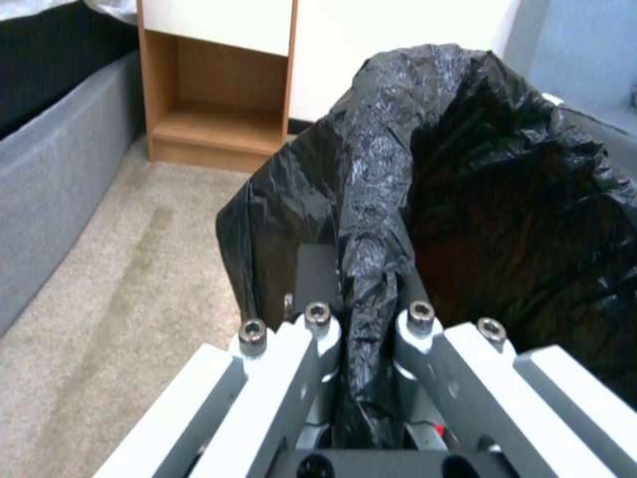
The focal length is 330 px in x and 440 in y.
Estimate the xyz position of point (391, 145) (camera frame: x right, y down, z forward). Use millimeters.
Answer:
(28, -26, 121)

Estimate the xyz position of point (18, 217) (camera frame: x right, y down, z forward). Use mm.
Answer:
(-474, -24, 508)

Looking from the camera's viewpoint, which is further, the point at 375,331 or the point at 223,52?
the point at 223,52

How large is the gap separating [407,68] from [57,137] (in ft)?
2.266

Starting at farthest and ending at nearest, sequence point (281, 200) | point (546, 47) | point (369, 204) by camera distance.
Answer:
point (546, 47), point (281, 200), point (369, 204)

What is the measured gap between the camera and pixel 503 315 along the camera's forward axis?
229mm

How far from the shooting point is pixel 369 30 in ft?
3.792

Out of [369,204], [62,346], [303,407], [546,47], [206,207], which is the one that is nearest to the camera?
[303,407]

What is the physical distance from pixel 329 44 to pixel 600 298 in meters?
1.123

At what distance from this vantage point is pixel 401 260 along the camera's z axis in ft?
0.343

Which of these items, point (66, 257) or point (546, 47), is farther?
point (546, 47)

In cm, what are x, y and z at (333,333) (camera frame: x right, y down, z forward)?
(0.5, 2.1, 9.3)

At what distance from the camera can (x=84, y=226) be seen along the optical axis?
691mm

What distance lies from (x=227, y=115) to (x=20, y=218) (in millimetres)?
698

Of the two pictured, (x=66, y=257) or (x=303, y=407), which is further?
(x=66, y=257)

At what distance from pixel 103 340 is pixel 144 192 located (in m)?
0.389

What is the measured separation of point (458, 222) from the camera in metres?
0.204

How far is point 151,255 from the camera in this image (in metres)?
0.677

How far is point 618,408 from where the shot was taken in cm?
6.5

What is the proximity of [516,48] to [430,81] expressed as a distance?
1.311 meters

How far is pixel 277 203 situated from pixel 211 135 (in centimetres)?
90.4

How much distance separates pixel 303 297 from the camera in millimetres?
101

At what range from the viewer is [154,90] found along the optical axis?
2.980 ft
